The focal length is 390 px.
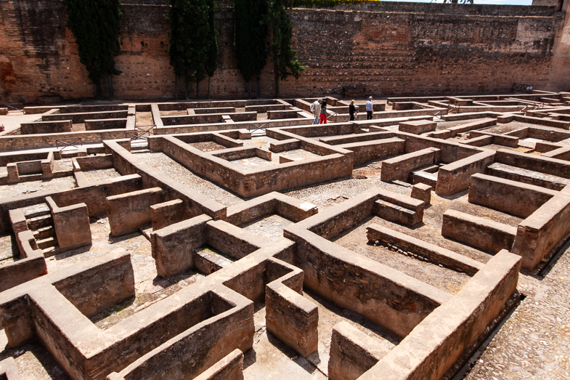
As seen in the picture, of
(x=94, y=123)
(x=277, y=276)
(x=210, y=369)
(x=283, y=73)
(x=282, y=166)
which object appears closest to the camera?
(x=210, y=369)

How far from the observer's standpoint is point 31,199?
25.5 ft

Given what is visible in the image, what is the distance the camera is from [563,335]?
500cm

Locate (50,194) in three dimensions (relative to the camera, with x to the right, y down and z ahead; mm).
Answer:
(-4829, 79, 7879)

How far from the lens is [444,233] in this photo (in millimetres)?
7213

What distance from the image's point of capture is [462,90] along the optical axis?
2560 centimetres

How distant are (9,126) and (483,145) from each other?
16.0m

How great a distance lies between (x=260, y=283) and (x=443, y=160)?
301 inches

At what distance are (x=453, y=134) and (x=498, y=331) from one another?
934 cm

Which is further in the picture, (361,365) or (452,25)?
(452,25)

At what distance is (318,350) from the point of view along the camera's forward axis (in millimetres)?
5060

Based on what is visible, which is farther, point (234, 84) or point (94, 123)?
point (234, 84)

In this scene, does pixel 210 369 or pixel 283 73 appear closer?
pixel 210 369

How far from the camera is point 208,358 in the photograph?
178 inches

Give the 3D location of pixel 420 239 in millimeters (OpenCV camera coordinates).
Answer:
(2283, 823, 6832)

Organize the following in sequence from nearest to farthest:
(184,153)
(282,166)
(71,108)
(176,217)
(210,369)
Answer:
1. (210,369)
2. (176,217)
3. (282,166)
4. (184,153)
5. (71,108)

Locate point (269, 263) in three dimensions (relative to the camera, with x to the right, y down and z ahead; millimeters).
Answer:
(-244, 1053, 5765)

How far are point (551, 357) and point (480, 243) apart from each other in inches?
95.9

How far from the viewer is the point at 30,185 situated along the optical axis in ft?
32.0

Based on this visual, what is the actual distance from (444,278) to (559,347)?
1.46 meters

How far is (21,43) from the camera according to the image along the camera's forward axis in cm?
1816

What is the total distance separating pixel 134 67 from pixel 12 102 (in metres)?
6.14

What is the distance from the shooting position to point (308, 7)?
22.8 m
